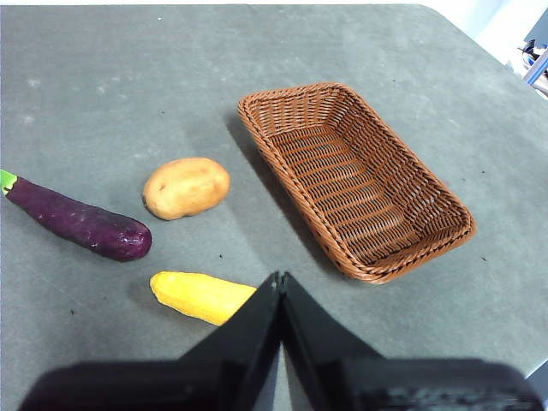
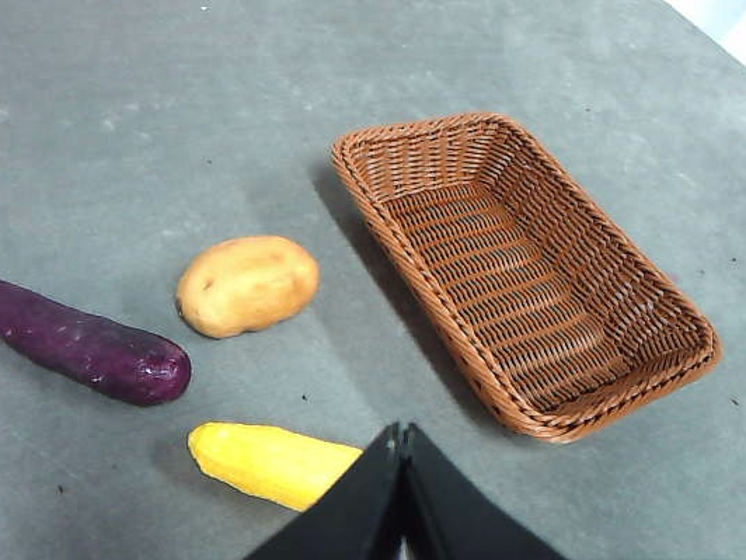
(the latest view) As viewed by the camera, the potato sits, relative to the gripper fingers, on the left.
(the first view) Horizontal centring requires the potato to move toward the right.
